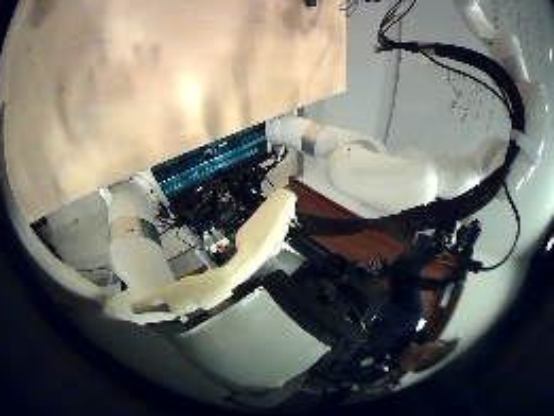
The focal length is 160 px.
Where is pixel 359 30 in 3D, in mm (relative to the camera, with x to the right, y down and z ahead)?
(548, -1002, 480)

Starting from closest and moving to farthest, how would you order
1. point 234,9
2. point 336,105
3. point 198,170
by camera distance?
1. point 234,9
2. point 198,170
3. point 336,105

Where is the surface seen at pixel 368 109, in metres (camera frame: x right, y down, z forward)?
(0.659, -0.617, 0.873)

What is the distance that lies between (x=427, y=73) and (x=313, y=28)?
82.6 centimetres

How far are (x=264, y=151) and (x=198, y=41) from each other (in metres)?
0.359

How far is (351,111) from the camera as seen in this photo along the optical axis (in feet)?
3.185

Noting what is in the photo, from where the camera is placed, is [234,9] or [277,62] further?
[277,62]

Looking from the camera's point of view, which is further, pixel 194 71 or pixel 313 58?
pixel 313 58

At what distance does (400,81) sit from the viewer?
1.955 feet

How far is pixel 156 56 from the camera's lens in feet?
0.440

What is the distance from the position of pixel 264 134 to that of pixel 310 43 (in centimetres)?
31.4

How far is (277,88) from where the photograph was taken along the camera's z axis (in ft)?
1.036

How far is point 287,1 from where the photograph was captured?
0.148 metres

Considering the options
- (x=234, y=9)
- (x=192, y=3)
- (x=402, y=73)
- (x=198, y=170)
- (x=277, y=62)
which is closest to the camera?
(x=192, y=3)

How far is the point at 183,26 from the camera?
0.117 m

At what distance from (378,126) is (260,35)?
107.1 cm

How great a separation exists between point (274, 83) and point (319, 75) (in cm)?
20.6

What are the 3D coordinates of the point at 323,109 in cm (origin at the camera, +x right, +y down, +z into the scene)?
(39.8, -77.6, 111.8)

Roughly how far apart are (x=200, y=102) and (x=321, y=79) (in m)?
0.411

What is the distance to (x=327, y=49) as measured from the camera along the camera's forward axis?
326 millimetres

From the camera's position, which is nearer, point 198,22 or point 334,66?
point 198,22

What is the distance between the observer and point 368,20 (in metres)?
0.393

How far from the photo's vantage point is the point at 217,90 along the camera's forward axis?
23.8cm
